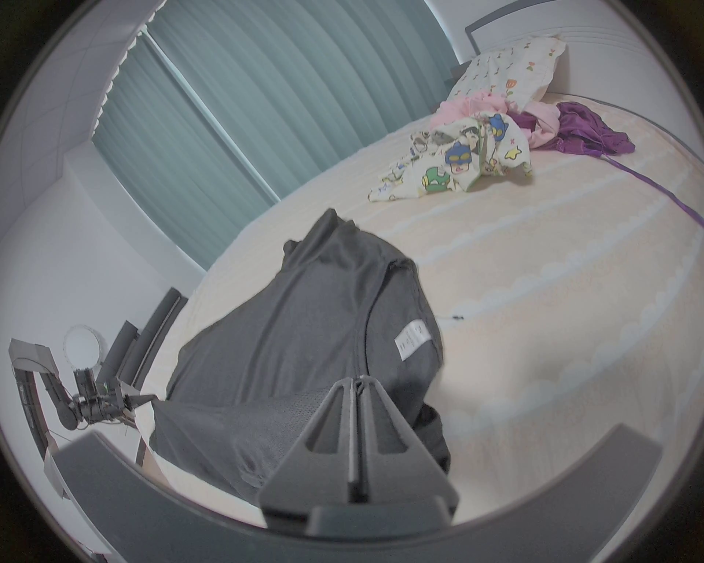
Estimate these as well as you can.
Q1. Estimate the true distance between the spot at pixel (208, 342) and the spot at pixel (377, 278). Report lengths in m. Number only.
A1. 0.399

Q2. Estimate the distance from the camera to the spot at pixel (377, 278). Report lengths in m. Number only.
A2. 0.202

Q3. what depth is the spot at pixel (257, 133) at
Report lengths in m. Number only.
A3. 1.159

Q4. Which is at a greater distance from the camera, the spot at pixel (274, 236) or the spot at pixel (233, 143)?
A4. spot at pixel (233, 143)

Q5. How far away from the viewer does the spot at pixel (277, 229) sit? Report lengths in m. Number only.
A5. 0.656

Q6. From the camera's point of view, is the spot at pixel (323, 386) or the spot at pixel (208, 342) farther away?
A6. spot at pixel (208, 342)

Q7. How far is the spot at pixel (274, 236) located from the spot at pixel (233, 143)? Report lengths in m. Number only.
A7. 1.334

